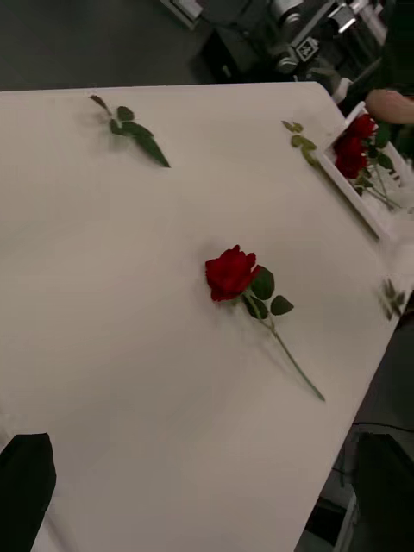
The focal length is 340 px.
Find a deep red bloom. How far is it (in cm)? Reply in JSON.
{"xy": [232, 272], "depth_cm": 49.5}
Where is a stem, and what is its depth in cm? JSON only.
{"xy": [254, 305], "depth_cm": 54.5}
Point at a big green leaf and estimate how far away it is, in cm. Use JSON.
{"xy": [263, 286], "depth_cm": 55.5}
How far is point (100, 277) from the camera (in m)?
0.43
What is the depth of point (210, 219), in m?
0.59
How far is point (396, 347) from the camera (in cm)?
230.3
